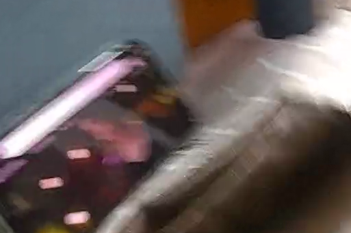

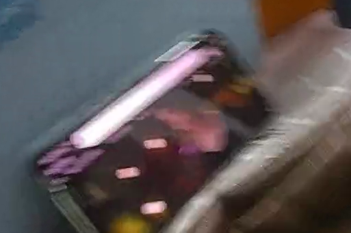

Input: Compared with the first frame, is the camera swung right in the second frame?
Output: No
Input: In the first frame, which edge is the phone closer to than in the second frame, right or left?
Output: Left
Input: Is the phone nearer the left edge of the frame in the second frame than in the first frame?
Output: No
